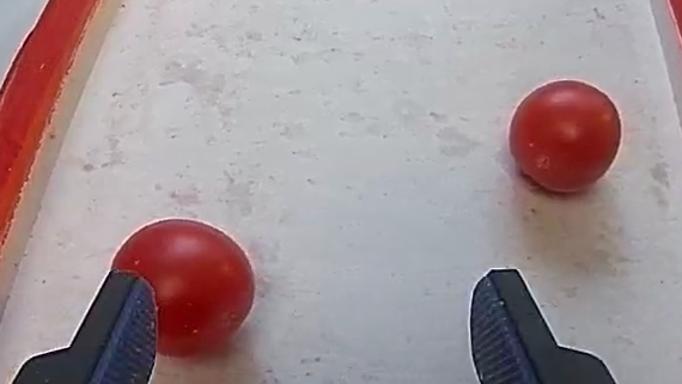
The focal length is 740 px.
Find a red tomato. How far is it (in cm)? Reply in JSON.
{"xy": [199, 275], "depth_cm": 15.5}
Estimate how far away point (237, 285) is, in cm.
15.9
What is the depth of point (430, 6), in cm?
25.0
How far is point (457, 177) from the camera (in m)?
0.207
